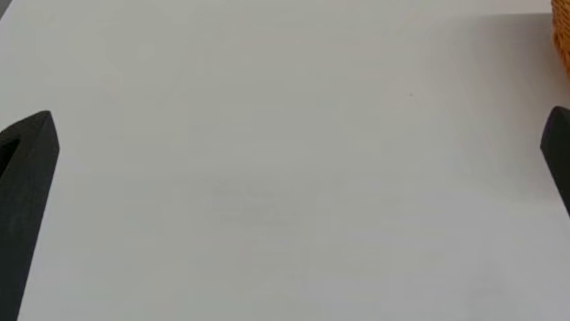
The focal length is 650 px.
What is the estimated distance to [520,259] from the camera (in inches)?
13.64

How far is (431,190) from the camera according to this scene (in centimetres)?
38.7

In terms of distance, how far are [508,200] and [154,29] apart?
30.7 cm

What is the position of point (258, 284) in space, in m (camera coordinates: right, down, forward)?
(-0.014, 0.064, 0.338)

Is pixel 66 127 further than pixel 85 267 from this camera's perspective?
Yes

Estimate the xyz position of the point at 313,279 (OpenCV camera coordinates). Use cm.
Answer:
(1.4, 6.2, 34.0)

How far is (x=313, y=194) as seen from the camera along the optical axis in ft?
1.26

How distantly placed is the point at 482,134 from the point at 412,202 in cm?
8.1

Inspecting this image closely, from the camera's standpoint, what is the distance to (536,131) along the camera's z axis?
424mm

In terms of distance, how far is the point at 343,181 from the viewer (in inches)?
15.45

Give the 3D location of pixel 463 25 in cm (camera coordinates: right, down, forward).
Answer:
(14.2, -10.7, 52.1)

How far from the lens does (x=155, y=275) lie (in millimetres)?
344

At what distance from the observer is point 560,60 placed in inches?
18.96

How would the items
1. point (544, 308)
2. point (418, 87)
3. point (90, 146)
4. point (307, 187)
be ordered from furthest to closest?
1. point (418, 87)
2. point (90, 146)
3. point (307, 187)
4. point (544, 308)

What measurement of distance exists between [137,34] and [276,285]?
10.79 inches

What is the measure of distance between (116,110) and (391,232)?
211 mm

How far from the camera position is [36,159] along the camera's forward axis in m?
0.11

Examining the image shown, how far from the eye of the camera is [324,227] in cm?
36.6

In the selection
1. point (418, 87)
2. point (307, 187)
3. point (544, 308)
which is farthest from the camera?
point (418, 87)

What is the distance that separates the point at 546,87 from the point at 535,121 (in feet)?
0.14

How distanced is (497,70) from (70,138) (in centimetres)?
30.4

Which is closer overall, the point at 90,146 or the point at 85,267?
the point at 85,267

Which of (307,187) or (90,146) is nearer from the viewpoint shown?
(307,187)
